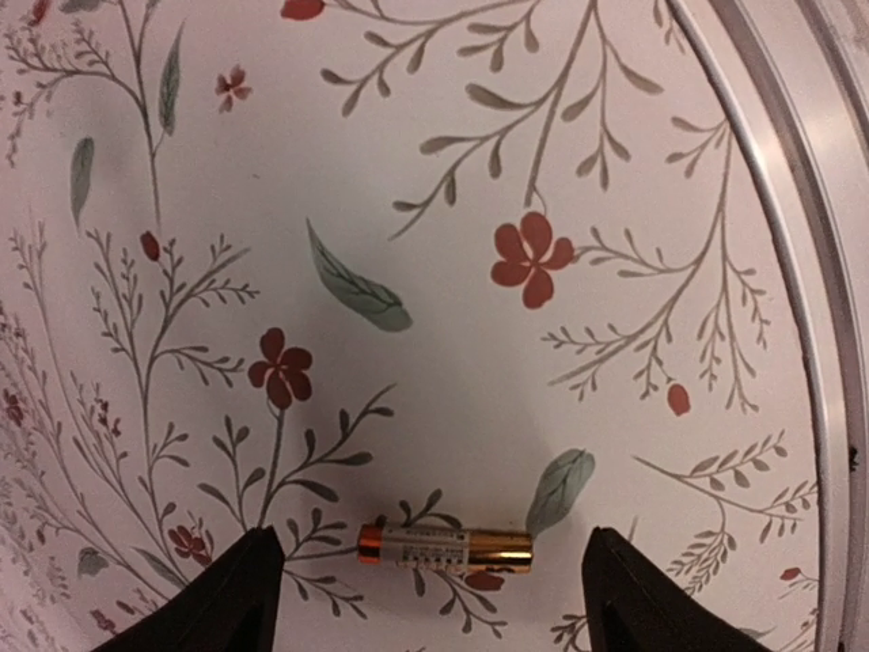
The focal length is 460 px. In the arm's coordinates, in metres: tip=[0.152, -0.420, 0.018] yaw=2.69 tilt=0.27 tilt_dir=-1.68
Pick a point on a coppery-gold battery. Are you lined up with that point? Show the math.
Coppery-gold battery: pixel (446, 548)
Going straight down, the gripper lands at: (438, 516)
Error right in the image ≈ 0.002 m
Error up in the image ≈ -0.006 m
Image right, in the arm's axes = (cos(yaw), sin(yaw)) = (cos(2.69), sin(2.69)) = (-0.900, 0.436)
Image up, in the arm's axes = (-sin(yaw), cos(yaw)) = (-0.436, -0.900)
Move = error right * image right + error up * image up = 0.002 * (-0.900, 0.436) + (-0.006) * (-0.436, -0.900) = (0.001, 0.006) m
Target = tip + move = (0.152, -0.420) + (0.001, 0.006) = (0.153, -0.414) m
Distance to move = sqrt(0.001^2 + 0.006^2) = 0.006 m
Lined up (within 0.02 m)? 0.006 < 0.02, so yes
